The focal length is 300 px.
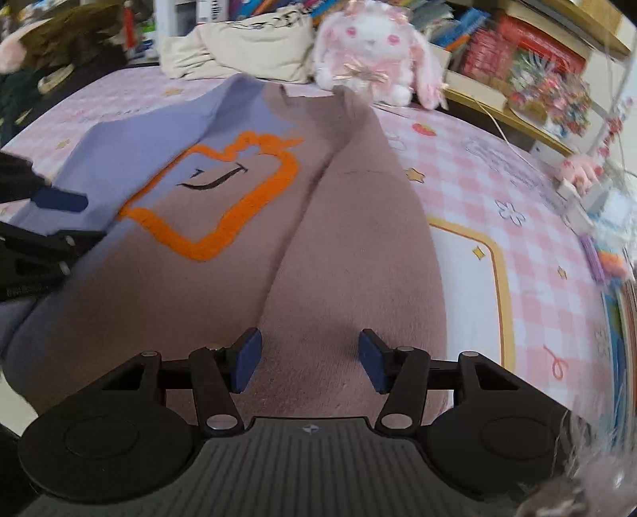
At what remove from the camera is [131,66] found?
0.542 metres

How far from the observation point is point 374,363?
10.2 cm

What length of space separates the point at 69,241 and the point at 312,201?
0.179 metres

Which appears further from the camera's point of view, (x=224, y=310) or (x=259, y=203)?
(x=259, y=203)

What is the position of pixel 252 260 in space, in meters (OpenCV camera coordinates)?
(-0.038, -0.003, 0.198)

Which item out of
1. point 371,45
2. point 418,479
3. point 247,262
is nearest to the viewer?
point 418,479

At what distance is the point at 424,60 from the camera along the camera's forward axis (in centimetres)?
34.4

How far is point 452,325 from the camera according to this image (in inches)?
7.52

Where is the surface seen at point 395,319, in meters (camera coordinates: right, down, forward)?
(0.049, 0.030, 0.160)

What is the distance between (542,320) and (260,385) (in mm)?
240

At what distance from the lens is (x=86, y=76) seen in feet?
1.493

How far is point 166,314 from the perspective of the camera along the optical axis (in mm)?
161

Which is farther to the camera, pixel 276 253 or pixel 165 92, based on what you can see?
pixel 165 92

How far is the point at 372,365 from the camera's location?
0.105 metres

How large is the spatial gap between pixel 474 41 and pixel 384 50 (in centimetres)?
22.5

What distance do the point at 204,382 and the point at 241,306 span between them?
0.105 metres

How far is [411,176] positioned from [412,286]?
6.66 inches

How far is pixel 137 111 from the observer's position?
35.3 cm

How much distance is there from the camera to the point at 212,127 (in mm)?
294

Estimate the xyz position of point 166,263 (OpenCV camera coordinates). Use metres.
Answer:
(-0.094, -0.001, 0.181)

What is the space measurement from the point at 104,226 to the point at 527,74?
2.203ft

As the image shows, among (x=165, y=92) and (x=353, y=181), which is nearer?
(x=353, y=181)

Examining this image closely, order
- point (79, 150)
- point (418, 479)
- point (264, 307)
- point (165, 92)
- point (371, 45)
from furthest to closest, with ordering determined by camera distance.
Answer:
point (165, 92), point (371, 45), point (79, 150), point (264, 307), point (418, 479)
